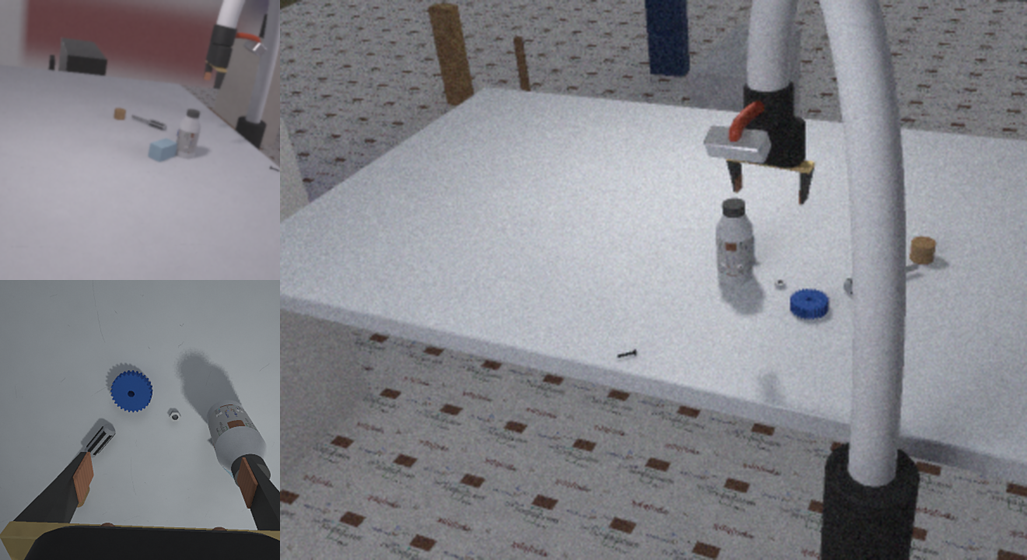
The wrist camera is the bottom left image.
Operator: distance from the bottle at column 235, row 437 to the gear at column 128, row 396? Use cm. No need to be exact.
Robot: Approx. 13 centimeters.
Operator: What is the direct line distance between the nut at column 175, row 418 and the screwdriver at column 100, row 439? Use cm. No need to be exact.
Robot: Approx. 10 centimeters.
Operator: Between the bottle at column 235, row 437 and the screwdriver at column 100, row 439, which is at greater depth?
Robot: The screwdriver.
